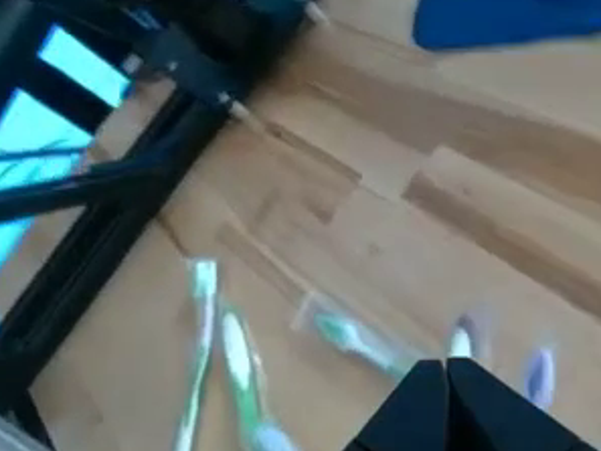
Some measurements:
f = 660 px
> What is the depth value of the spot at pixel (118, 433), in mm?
496 mm or so.
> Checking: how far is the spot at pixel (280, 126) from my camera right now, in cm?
It's roughly 54 cm from the lens.
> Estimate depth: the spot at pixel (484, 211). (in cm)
Around 38 cm.
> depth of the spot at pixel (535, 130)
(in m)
It's about 0.38 m away.
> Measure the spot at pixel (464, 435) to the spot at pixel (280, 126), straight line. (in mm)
It comes to 477 mm.
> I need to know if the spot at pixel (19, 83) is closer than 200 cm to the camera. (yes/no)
Yes
